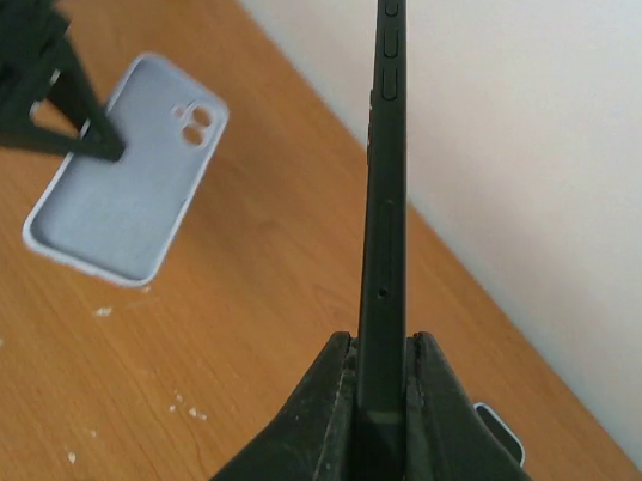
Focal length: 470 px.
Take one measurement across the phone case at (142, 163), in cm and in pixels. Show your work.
Real span: about 15.2 cm
Edges: (77, 268), (194, 82)
Span in the image = sqrt((194 - 77)^2 + (268 - 82)^2) = 220 px
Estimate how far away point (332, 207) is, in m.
0.577
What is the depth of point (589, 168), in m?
0.481
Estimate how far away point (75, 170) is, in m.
0.282
